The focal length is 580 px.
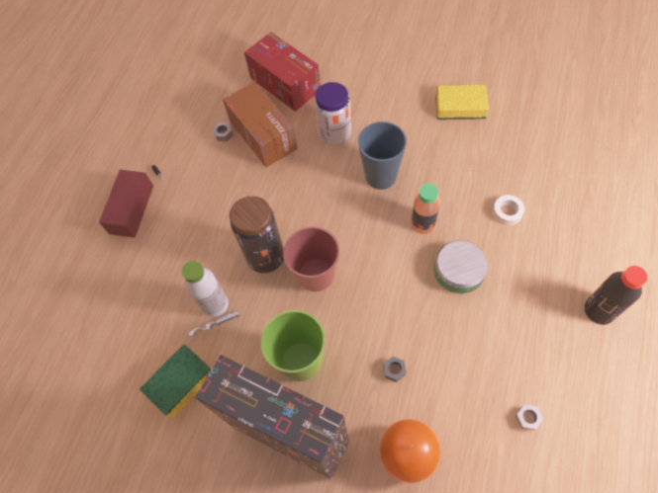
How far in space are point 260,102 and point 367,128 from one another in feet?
0.713

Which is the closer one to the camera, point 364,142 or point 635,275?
point 635,275

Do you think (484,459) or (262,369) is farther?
(262,369)

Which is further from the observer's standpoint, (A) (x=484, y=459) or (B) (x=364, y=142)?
(B) (x=364, y=142)

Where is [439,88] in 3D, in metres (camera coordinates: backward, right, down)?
(-1.099, 0.210, -0.301)

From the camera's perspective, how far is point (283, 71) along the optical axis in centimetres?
108.5

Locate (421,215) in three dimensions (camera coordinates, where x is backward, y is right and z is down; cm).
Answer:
(-94.5, 15.0, -5.0)

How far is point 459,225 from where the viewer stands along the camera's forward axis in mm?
1001

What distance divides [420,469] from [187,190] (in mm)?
627

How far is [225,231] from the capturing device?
1.023 metres

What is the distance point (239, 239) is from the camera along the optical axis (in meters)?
0.878

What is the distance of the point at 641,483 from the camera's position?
805mm

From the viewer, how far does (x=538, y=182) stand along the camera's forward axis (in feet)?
3.381

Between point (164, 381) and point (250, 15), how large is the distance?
0.804 metres

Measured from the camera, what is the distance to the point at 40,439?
0.883m

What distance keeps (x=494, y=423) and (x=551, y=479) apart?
0.106m

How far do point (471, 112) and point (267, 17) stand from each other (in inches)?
19.53

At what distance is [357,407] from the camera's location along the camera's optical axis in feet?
2.871

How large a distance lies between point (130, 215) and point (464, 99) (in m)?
0.640

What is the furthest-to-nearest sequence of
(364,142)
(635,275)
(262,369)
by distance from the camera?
(364,142) → (262,369) → (635,275)

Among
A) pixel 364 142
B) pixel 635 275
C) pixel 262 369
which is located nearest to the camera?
pixel 635 275

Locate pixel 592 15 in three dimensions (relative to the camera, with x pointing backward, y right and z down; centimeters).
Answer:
(-120.1, 54.9, -48.3)

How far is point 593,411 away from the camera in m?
0.852
